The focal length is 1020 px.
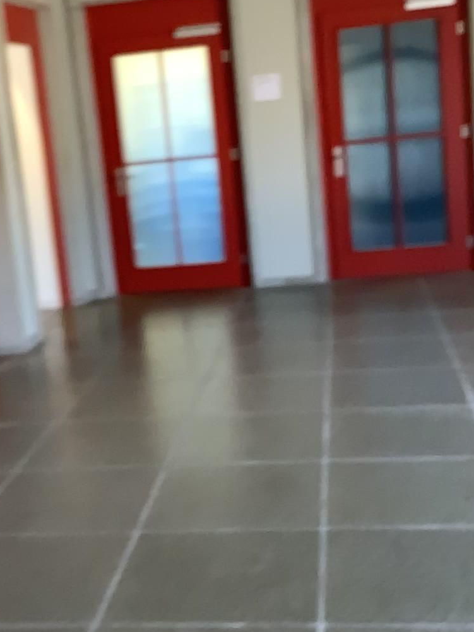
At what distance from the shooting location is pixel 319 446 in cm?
450

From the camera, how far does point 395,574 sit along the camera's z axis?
331 cm

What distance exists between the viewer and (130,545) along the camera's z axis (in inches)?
144

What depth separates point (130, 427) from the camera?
4.98 meters

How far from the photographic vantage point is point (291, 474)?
13.8 feet
